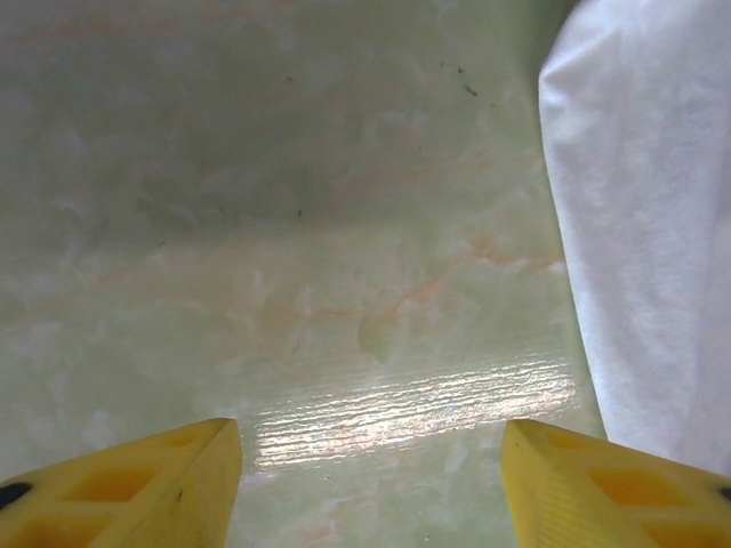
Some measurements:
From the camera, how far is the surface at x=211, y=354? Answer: approximately 17.1 cm
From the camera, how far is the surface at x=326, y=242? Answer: approximately 17.0 cm
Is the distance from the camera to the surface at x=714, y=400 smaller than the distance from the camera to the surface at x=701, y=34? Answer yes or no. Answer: no
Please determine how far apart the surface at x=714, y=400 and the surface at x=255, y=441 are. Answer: approximately 20.5 cm
